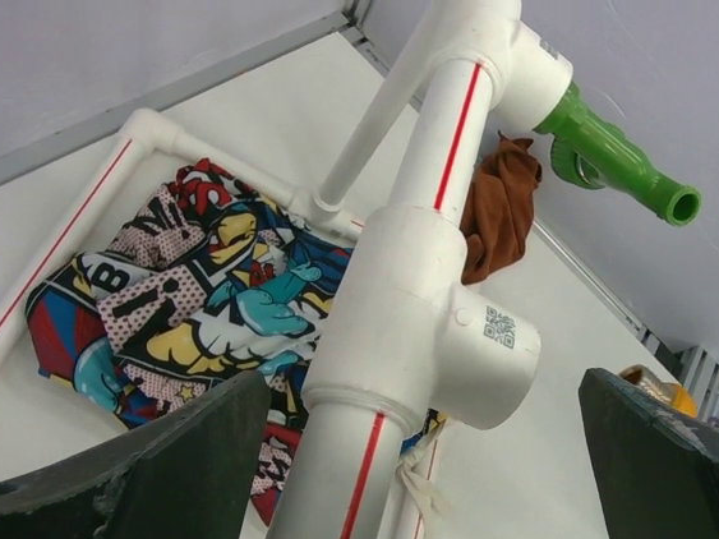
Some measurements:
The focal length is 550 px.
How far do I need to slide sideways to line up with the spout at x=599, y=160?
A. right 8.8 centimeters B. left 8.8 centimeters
A
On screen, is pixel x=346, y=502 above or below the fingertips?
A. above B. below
B
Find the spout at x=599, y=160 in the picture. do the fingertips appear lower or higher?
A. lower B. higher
A
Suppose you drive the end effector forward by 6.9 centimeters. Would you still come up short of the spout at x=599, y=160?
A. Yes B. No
A
